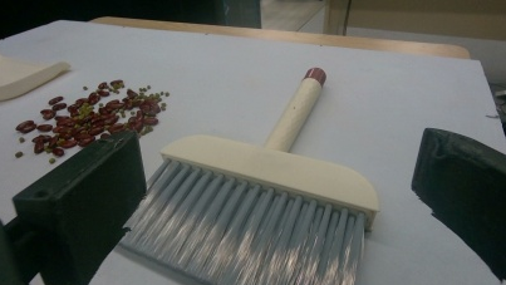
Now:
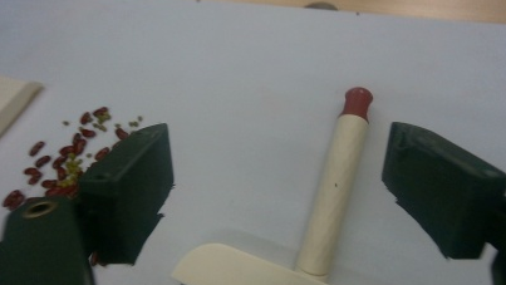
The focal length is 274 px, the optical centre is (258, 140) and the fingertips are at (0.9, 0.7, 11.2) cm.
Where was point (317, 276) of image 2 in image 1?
[278, 150]
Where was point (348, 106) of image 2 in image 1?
[308, 75]
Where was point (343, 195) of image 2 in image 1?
[300, 113]
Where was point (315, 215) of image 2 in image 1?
[278, 124]
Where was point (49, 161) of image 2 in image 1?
[65, 107]
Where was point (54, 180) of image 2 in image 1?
[66, 116]
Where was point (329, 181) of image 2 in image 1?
[290, 106]
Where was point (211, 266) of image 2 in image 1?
[194, 145]
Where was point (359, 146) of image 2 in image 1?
[314, 94]
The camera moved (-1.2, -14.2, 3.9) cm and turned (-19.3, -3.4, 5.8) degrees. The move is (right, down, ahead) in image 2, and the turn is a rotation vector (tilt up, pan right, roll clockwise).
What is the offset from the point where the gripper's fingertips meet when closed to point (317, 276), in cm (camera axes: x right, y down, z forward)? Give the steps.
Match in image 1: (278, 150)
Lens distortion: small
Without the rotation = (278, 150) rotated by (19.3, 3.4, -5.8) degrees = (292, 52)
Shift in y = 52 - 276 = -224 px
Pixels from centre = 52 - 140 = -88 px
Depth = (focal length * move down - pixels from centre * move ahead) / shift = (274 * (-14.2) - (-88) * 3.9) / (-224) = (-3890.8 - (-343.2)) / (-224) = -3547.6 / (-224) = 15.8 cm
Right of the camera = (x - centre x) * depth / focal length = (317 - 258) * 15.8 / 274 = 3.4 cm
Down from the camera = (y - centre y) * depth / focal length = (276 - 140) * 15.8 / 274 = 7.8 cm
From the fingertips = (right, down, depth) - fingertips = (3.4, 7.8, 15.8) - (0.9, 0.7, 11.2) = (2.5, 7.1, 4.6) cm
Would the fingertips close on that exact spot? no
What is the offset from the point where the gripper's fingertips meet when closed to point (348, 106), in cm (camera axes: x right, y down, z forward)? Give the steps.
Match in image 1: (308, 75)
Lens distortion: small
Without the rotation = (308, 75) rotated by (19.3, 3.4, -5.8) degrees = (321, -44)
Shift in y = -44 - 106 = -150 px
Pixels from centre = -44 - 140 = -184 px
Depth = (focal length * move down - pixels from centre * move ahead) / shift = (274 * (-14.2) - (-184) * 3.9) / (-150) = (-3890.8 - (-717.6)) / (-150) = -3173.2 / (-150) = 21.2 cm
Right of the camera = (x - centre x) * depth / focal length = (348 - 258) * 21.2 / 274 = 7.0 cm
Down from the camera = (y - centre y) * depth / focal length = (106 - 140) * 21.2 / 274 = -2.6 cm
From the fingertips = (right, down, depth) - fingertips = (7.0, -2.6, 21.2) - (0.9, 0.7, 11.2) = (6.1, -3.3, 10.0) cm
Would the fingertips close on that exact spot? no
